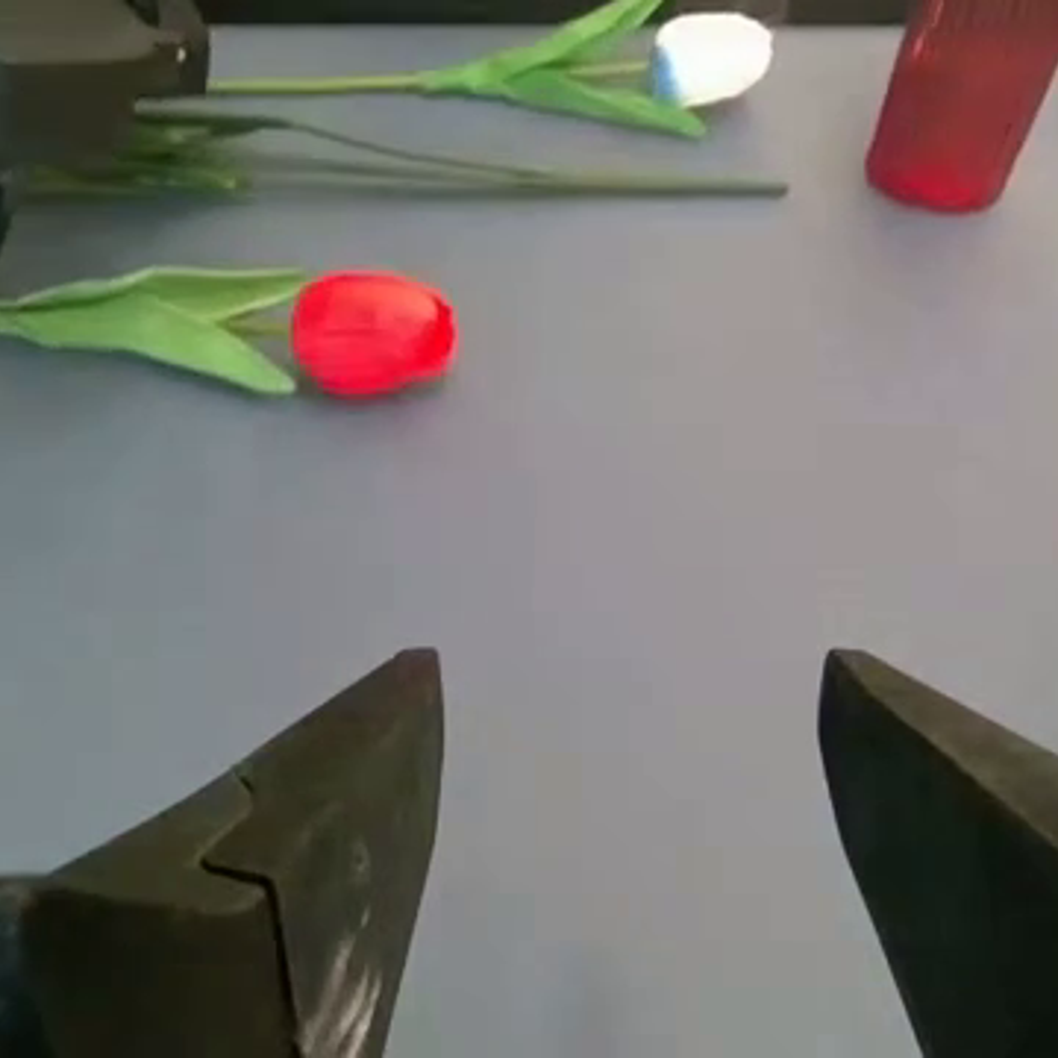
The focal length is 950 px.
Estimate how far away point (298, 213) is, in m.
0.338
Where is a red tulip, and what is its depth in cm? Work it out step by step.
Location: (371, 333)
Edges: (289, 335), (456, 335)
Apparent size = 456 - 289 = 167 px
Physical size: about 4.7 cm
Depth = focal length * physical size / apparent size = 950 * 4.7 / 167 = 26.7 cm
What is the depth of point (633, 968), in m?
0.189
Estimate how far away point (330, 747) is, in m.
0.077
